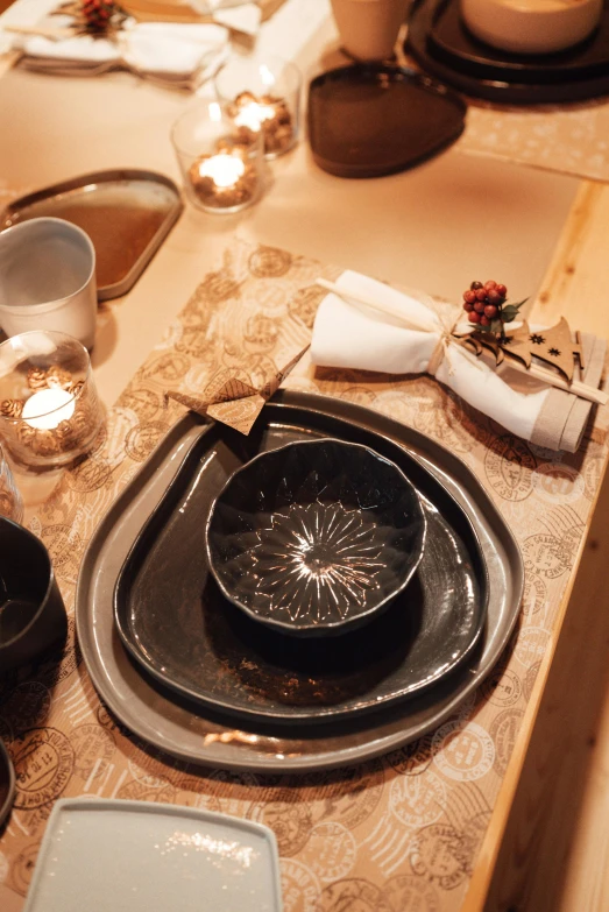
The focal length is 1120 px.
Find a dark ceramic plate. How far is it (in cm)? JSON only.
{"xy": [275, 659], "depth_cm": 65.6}
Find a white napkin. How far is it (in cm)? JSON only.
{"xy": [413, 351], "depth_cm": 77.9}
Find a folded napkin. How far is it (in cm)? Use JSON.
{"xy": [136, 52], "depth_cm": 105.7}
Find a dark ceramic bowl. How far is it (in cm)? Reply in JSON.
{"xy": [314, 537], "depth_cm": 70.3}
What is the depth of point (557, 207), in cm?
90.9
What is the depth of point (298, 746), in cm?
62.7
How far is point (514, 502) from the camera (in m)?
0.726
